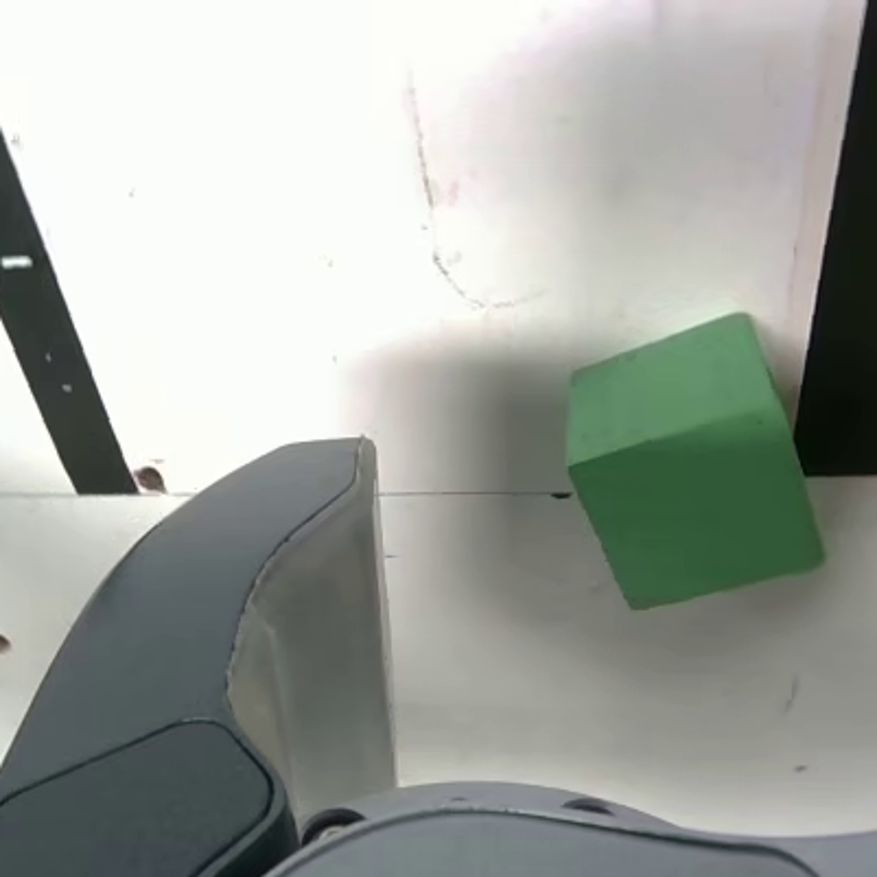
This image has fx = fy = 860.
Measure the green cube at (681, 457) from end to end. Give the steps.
True size ≈ 5.3 cm
Endpoints: (645, 349), (725, 589)
Size in the image = √((725 - 645)² + (589 - 349)²) = 253 px
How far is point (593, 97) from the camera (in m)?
0.160
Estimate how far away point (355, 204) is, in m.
0.181
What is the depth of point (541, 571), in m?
0.232
